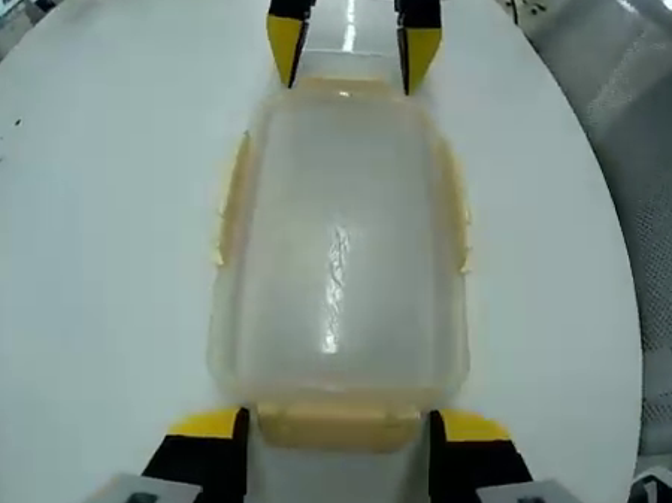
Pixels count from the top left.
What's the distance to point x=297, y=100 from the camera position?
18.3 cm
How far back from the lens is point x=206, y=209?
15.4 cm
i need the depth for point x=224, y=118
17.8 cm
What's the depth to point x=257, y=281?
14.0 cm
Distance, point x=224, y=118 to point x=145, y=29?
24.2 cm
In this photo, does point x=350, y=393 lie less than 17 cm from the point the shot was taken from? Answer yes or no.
yes
